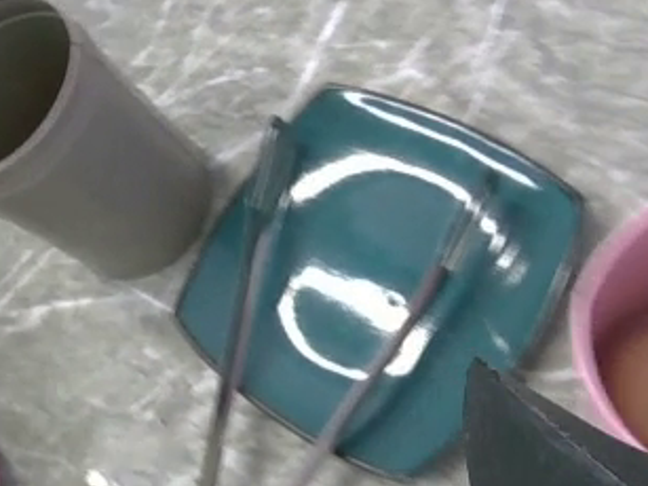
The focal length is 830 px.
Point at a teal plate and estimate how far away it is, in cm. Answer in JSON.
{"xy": [387, 167], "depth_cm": 46.3}
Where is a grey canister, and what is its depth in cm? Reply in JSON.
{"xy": [20, 115], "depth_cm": 48.1}
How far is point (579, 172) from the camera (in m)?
0.439
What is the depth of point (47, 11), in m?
0.420
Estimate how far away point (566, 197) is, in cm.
41.4
